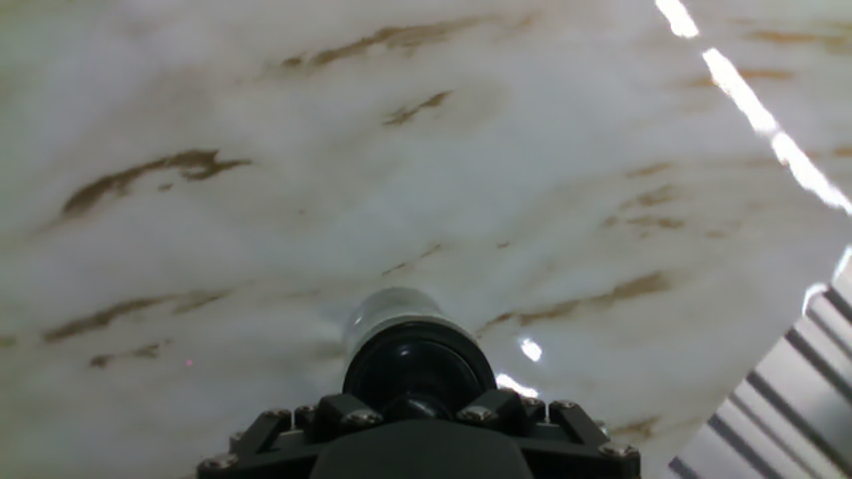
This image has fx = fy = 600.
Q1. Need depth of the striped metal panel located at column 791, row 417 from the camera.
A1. Around 16 inches

